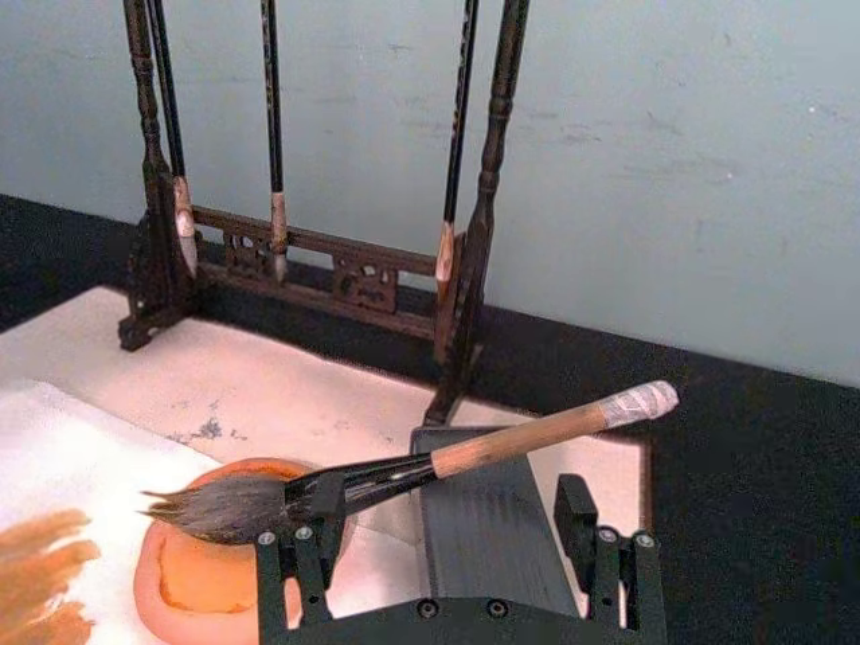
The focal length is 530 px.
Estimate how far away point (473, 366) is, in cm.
40.3
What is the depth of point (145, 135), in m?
0.376
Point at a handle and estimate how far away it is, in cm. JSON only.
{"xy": [652, 399], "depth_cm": 23.3}
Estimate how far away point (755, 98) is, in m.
0.376
